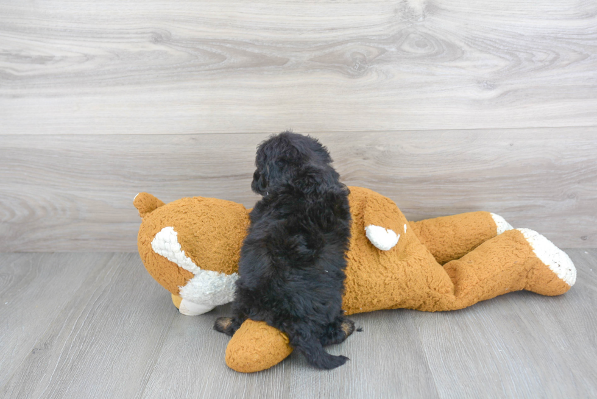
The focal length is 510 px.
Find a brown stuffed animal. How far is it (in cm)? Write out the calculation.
Pixel: (371, 263)
Edge pixels: (143, 260), (572, 266)
Apparent size = √((572 − 143)² + (266 − 260)²) = 429 px
Actual size ≈ 61.0 cm
Depth = focal length × actual size ÷ apparent size = 510 × 61.0 ÷ 429 = 72.5 cm
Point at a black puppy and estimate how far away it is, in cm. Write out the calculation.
Pixel: (296, 248)
Edge pixels: (294, 133), (310, 363)
Apparent size = √((310 − 294)² + (363 − 133)²) = 231 px
Actual size ≈ 29.7 cm
Depth = focal length × actual size ÷ apparent size = 510 × 29.7 ÷ 231 = 65.6 cm
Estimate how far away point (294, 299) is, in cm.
64.1
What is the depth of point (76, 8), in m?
0.816
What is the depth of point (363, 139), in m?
0.850
